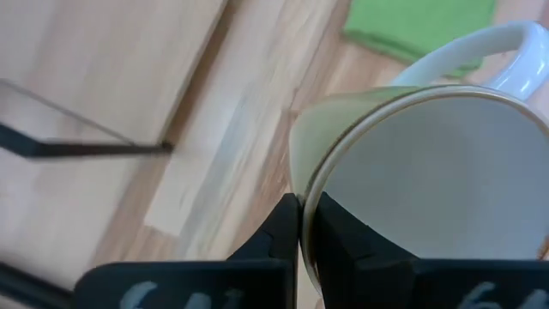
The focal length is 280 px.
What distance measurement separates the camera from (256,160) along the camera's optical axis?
0.32m

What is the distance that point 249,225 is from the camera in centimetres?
32.0

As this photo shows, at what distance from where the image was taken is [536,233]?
0.12m

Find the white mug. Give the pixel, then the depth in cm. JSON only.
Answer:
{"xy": [429, 172], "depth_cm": 11.9}

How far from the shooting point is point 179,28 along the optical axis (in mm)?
272

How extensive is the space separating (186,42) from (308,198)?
24.1cm

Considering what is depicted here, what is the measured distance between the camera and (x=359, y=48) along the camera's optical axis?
32.2 cm

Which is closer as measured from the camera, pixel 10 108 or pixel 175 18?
pixel 175 18

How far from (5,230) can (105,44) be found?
244 mm

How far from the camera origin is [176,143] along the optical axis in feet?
1.05

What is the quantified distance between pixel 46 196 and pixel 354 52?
0.39m

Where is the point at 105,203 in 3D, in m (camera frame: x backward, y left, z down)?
(-0.316, 0.197, 0.054)

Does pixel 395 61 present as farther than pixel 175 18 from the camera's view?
Yes

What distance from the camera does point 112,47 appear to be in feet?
0.90

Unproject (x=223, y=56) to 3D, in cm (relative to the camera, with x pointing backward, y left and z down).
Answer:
(-32.0, 6.2, -11.7)

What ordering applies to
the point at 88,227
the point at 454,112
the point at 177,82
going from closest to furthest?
1. the point at 454,112
2. the point at 177,82
3. the point at 88,227

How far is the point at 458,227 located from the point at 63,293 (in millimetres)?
399

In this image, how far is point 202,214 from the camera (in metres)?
0.32
